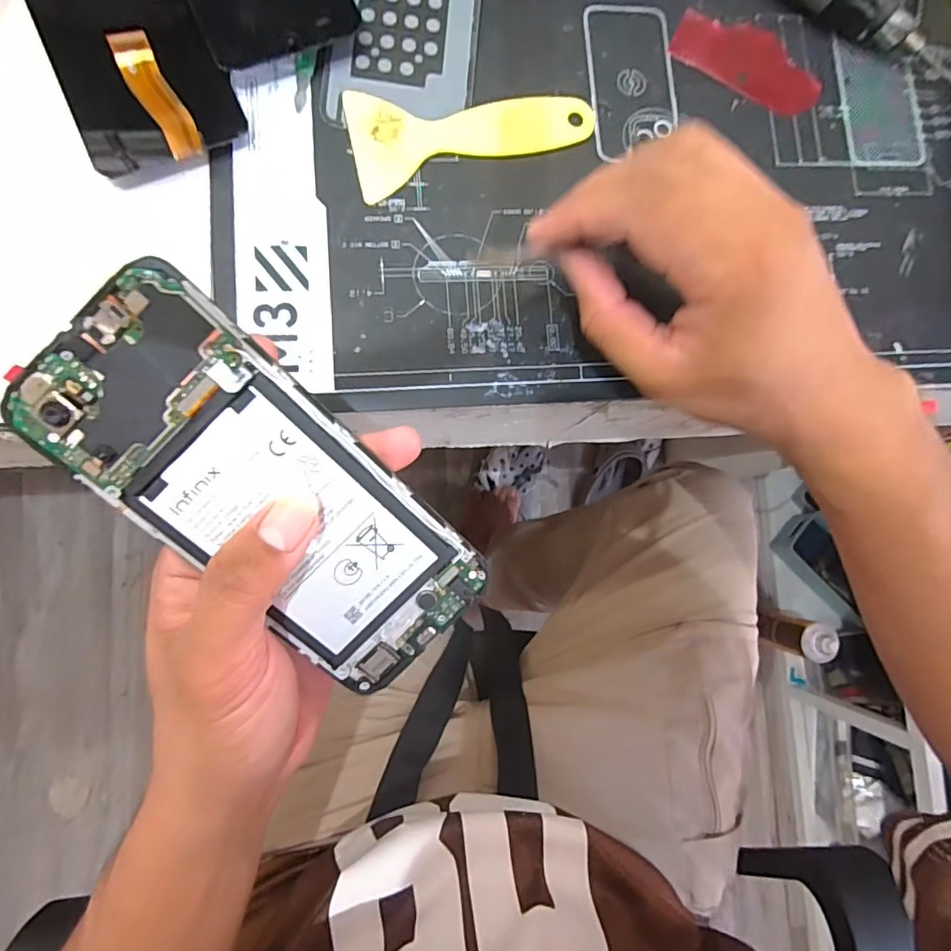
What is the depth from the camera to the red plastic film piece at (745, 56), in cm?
29.0
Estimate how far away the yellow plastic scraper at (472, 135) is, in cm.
26.8
